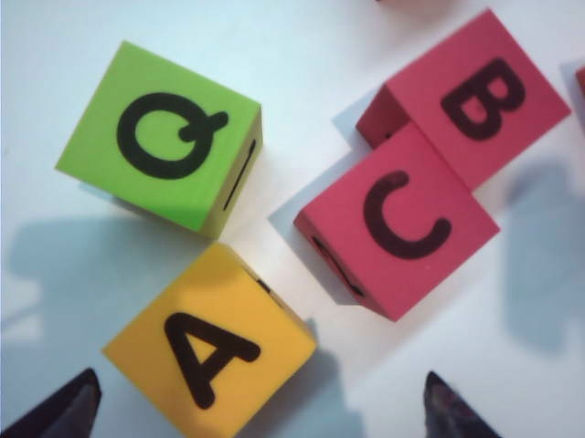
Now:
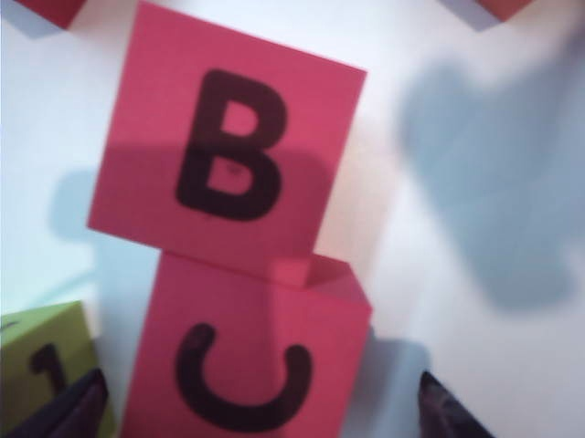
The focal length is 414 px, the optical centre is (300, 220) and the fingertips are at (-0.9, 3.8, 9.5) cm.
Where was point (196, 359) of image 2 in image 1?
[387, 190]
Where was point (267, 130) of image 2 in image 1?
[509, 101]
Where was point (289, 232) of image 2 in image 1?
[486, 158]
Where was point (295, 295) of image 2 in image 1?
[465, 193]
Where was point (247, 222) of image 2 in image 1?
[469, 138]
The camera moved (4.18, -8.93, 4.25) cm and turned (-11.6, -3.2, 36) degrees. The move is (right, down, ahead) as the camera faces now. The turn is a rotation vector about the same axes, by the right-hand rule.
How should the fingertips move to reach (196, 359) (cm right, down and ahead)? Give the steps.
Same point in image 1: (387, 190)
Lens distortion: small
With the camera's turn undone = (387, 190) rotated by (11.6, 3.2, -36) degrees = (352, 52)
Shift in y = 52 − 359 = -307 px
Pixels from centre = 52 − 220 = -168 px
Depth = (focal length × move down − pixels from centre × move ahead) ÷ shift = (414 × (-8.93) − (-168) × 4.25) ÷ (-307) = (-3697.02 − (-714)) ÷ (-307) = -2983.02 ÷ (-307) = 9.7 cm
Right of the camera = (x − centre x) × depth ÷ focal length = (196 − 300) × 9.7 ÷ 414 = -2.4 cm
Down from the camera = (y − centre y) × depth ÷ focal length = (359 − 220) × 9.7 ÷ 414 = 3.3 cm
From the fingertips = (right, down, depth) − fingertips = (-2.4, 3.3, 9.7) − (-0.9, 3.8, 9.5) = (-1.5, -0.5, 0.2) cm
Is that point where the fingertips would close? yes
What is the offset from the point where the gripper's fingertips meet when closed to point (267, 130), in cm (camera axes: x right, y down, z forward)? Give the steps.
Same point in image 1: (509, 101)
Lens distortion: small
With the camera's turn undone = (509, 101) rotated by (11.6, 3.2, -36) degrees = (409, -123)
Shift in y = -123 − 130 = -253 px
Pixels from centre = -123 − 220 = -343 px
Depth = (focal length × move down − pixels from centre × move ahead) ÷ shift = (414 × (-8.93) − (-343) × 4.25) ÷ (-253) = (-3697.02 − (-1457.75)) ÷ (-253) = -2239.27 ÷ (-253) = 8.9 cm
Right of the camera = (x − centre x) × depth ÷ focal length = (267 − 300) × 8.9 ÷ 414 = -0.7 cm
Down from the camera = (y − centre y) × depth ÷ focal length = (130 − 220) × 8.9 ÷ 414 = -1.9 cm
From the fingertips = (right, down, depth) − fingertips = (-0.7, -1.9, 8.9) − (-0.9, 3.8, 9.5) = (0.2, -5.7, -0.6) cm
Is that point where the fingertips would close? no
